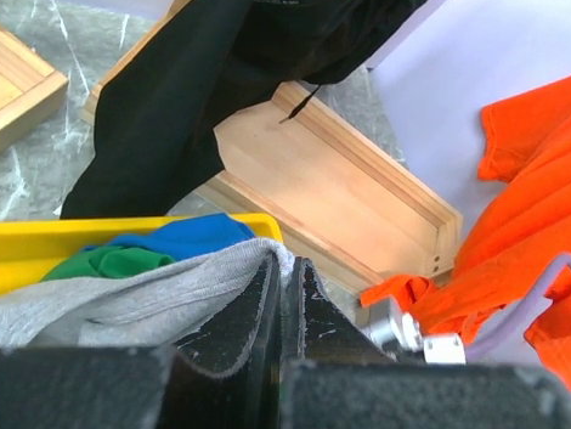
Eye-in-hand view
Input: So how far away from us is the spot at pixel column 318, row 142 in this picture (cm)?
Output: It's about 75.2 centimetres away.
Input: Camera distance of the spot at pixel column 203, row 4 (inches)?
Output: Approximately 12.6 inches.
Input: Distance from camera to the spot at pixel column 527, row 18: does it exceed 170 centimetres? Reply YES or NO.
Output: NO.
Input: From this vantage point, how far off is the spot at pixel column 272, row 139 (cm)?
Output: Its depth is about 69.9 centimetres.
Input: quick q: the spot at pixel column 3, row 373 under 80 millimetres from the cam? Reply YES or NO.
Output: YES.
